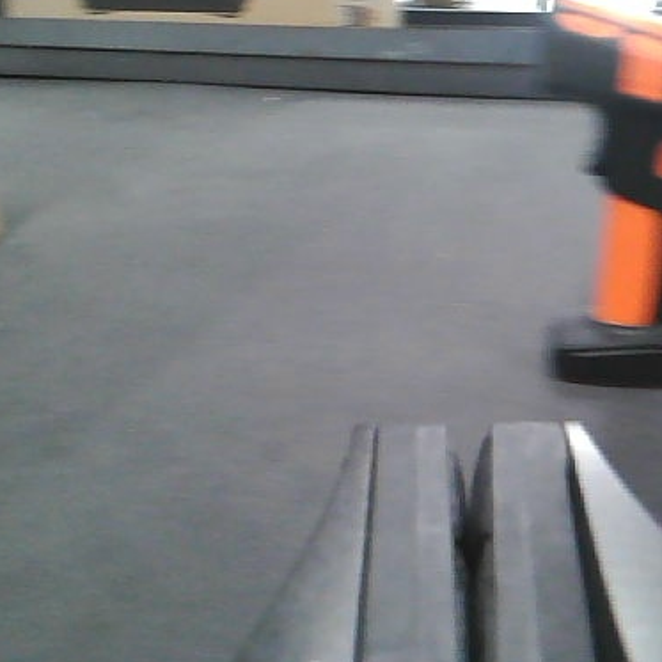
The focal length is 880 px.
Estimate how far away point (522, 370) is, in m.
0.46
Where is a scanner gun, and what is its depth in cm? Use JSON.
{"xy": [643, 204], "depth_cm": 42.2}
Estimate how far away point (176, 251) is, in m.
0.63
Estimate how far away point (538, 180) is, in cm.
76.1
